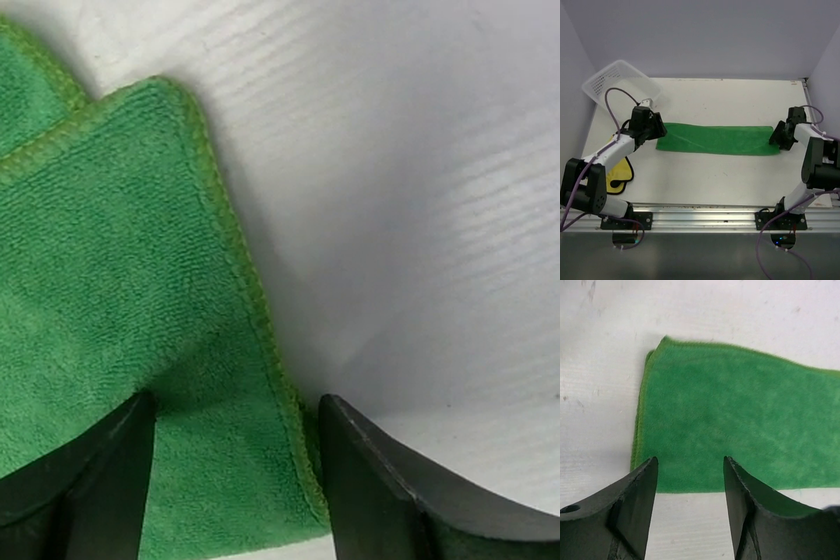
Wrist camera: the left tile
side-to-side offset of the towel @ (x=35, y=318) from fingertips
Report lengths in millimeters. From here, 55 mm left.
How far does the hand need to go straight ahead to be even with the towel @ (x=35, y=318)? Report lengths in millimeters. About 19 mm.
